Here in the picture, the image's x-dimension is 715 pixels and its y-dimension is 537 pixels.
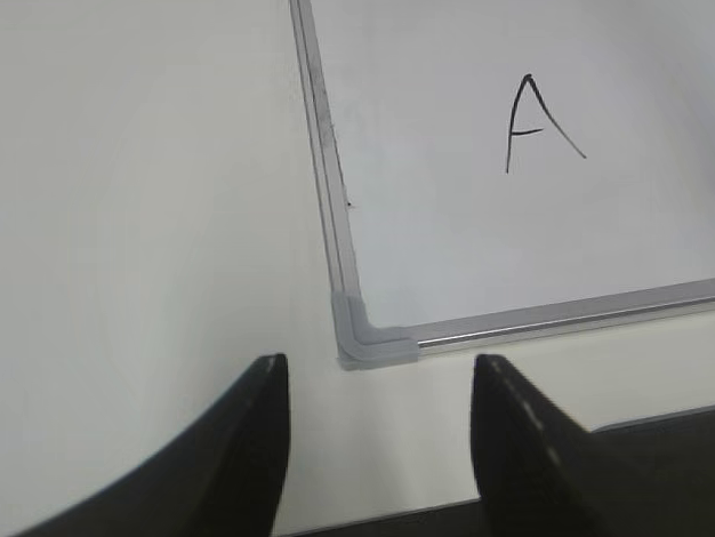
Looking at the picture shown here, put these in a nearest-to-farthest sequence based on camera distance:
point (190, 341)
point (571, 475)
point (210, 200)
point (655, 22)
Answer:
point (571, 475), point (190, 341), point (210, 200), point (655, 22)

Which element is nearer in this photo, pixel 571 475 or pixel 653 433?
pixel 571 475

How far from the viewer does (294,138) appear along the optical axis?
17.18 inches

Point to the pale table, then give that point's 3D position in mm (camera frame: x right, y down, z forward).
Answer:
(144, 198), at (-158, -52, 417)

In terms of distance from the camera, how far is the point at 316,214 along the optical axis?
1.318ft

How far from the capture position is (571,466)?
0.078 metres

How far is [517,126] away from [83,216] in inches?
13.00

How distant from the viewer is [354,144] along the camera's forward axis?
429 millimetres

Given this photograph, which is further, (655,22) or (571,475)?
(655,22)

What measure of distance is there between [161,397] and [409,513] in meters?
0.160

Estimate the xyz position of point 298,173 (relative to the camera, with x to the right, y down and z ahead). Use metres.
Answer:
(-0.044, -0.072, 0.420)

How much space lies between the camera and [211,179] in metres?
0.422

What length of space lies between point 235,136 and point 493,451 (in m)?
0.383

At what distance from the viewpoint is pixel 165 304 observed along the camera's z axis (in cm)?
37.5

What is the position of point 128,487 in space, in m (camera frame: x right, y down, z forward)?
(-0.029, 0.028, 0.074)

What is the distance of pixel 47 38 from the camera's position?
0.507m

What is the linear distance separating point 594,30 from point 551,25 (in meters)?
0.036

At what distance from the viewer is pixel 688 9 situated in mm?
478
